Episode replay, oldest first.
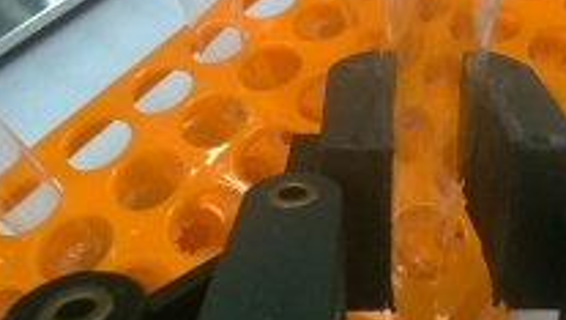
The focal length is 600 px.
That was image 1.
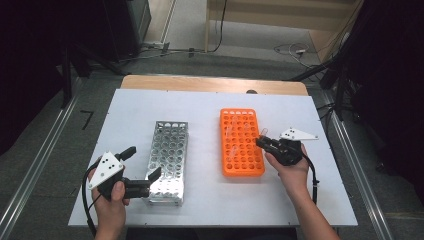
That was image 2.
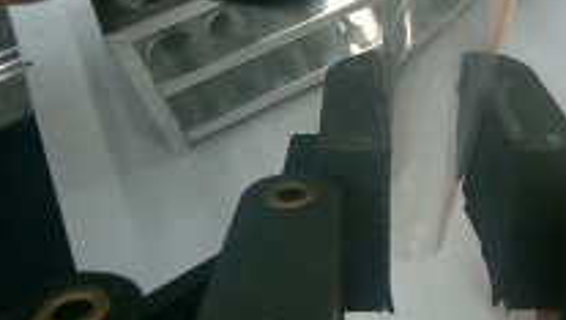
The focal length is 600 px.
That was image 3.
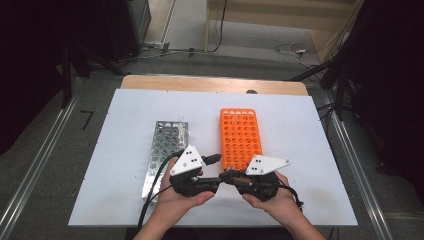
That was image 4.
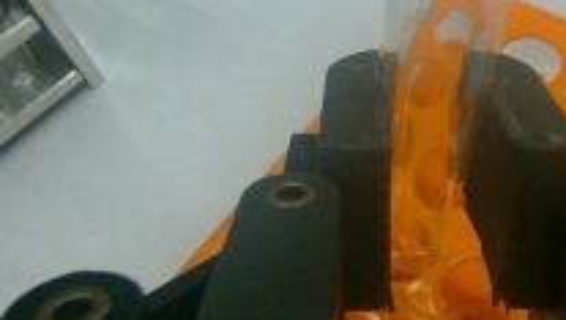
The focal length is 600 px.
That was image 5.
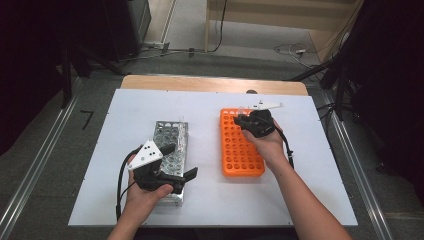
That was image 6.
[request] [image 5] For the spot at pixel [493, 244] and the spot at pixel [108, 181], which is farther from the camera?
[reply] the spot at pixel [108, 181]
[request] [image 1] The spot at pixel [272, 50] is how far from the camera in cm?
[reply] The spot at pixel [272, 50] sits about 17.5 cm away.
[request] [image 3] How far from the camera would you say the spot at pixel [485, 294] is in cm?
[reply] Roughly 19.8 cm from the viewpoint.
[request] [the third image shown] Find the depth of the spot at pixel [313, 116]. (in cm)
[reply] Somewhere near 25.3 cm.
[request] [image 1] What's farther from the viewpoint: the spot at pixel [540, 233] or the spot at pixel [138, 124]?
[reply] The spot at pixel [138, 124], by depth.
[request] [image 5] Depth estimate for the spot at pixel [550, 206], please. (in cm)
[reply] It's about 7.4 cm away.
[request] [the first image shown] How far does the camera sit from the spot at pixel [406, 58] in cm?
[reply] I'd estimate 6.9 cm.
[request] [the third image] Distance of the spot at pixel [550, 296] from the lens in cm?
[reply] It's roughly 8.2 cm from the lens.
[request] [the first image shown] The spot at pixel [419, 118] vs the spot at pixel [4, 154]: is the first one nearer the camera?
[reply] yes
